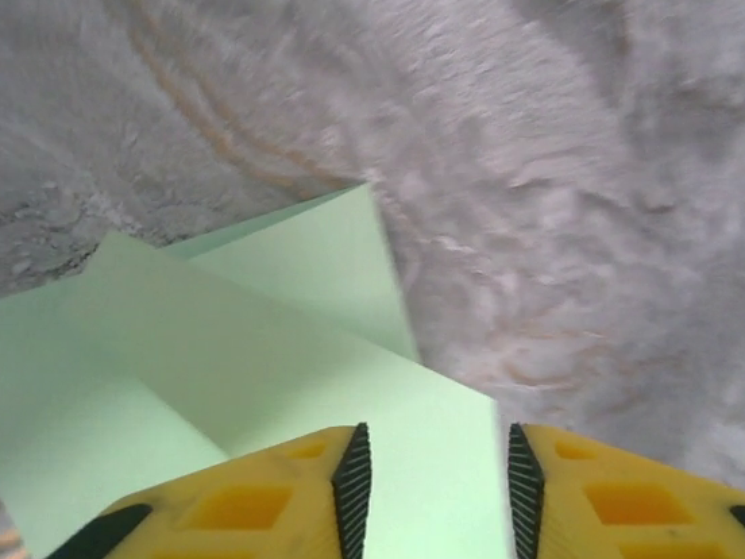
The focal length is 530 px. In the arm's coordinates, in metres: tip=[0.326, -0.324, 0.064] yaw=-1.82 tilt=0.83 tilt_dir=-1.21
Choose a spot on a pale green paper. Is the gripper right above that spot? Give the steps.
Pale green paper: at (255, 371)
Where the gripper would land: (302, 394)
Offset right in the image ≈ -0.011 m
Offset up in the image ≈ 0.007 m
Image right, in the arm's axes = (cos(yaw), sin(yaw)) = (cos(-1.82), sin(-1.82)) = (-0.247, -0.969)
Image up, in the arm's axes = (-sin(yaw), cos(yaw)) = (0.969, -0.247)
Move = offset right × image right + offset up × image up = -0.011 × (-0.247, -0.969) + 0.007 × (0.969, -0.247) = (0.009, 0.009) m
Target = tip + move = (0.326, -0.324) + (0.009, 0.009) = (0.335, -0.315) m
Distance to move = √(0.009² + 0.009²) = 0.013 m
Lined up (within 0.02 m)? 0.013 < 0.02, so yes
